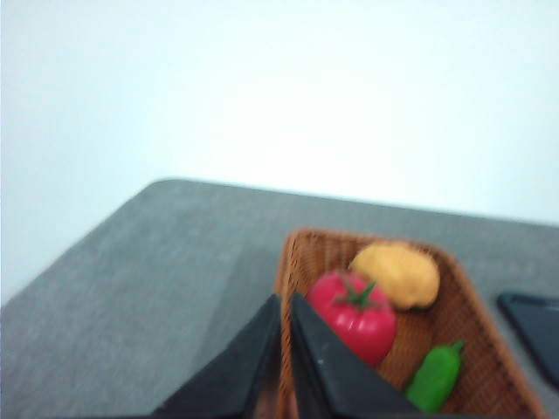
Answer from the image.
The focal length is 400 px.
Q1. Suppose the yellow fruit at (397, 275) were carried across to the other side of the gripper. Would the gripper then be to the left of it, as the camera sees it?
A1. No.

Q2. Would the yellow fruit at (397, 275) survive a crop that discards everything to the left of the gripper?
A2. Yes.

